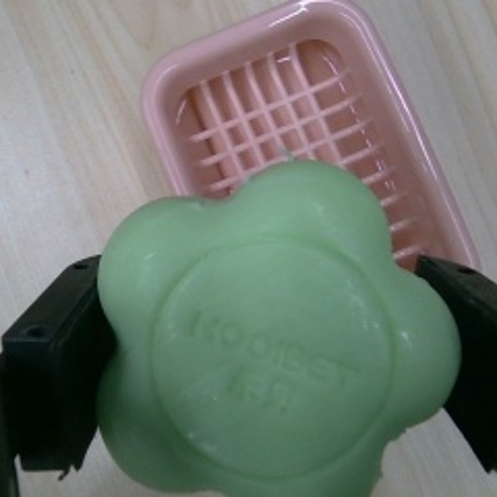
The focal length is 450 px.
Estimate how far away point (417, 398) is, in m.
0.067
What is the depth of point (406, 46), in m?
0.182
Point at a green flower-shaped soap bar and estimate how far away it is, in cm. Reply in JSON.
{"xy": [286, 357], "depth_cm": 6.5}
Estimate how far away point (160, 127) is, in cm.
15.0
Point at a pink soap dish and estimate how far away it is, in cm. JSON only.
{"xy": [280, 90], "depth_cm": 16.5}
